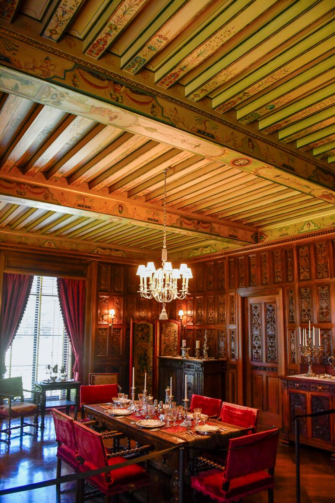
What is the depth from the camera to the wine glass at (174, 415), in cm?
453.1
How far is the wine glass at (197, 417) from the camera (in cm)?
448.8
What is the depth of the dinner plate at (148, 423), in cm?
438.1
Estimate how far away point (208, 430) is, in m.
4.16
